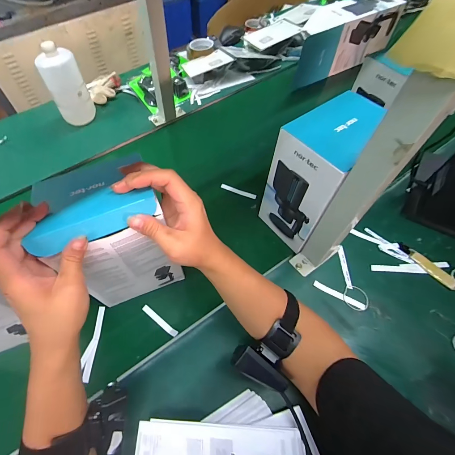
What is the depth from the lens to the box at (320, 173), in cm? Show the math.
Edge pixels: (354, 92), (268, 227)
Real size across the view: about 27.9 cm
Apparent size = sqrt((354 - 268)^2 + (227 - 92)^2) = 160 px
Focal length: about 270 px
Distance from the camera = focal length * real size / apparent size = 270 * 27.9 / 160 = 47.1 cm
